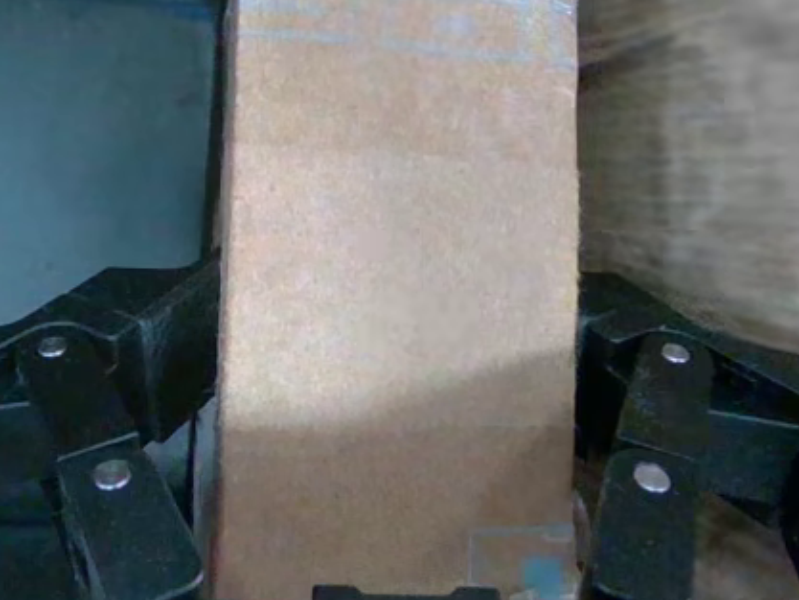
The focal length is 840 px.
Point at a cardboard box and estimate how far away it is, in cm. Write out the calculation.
Position in the image: (397, 323)
Endpoints: (226, 165), (575, 173)
Apparent size = √((575 − 226)² + (173 − 165)²) = 349 px
Physical size ≈ 5.1 cm
Depth = focal length × physical size ÷ apparent size = 840 × 5.1 ÷ 349 = 12.3 cm
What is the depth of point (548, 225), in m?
0.123
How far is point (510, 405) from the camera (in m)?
0.121
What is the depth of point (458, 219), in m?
0.121
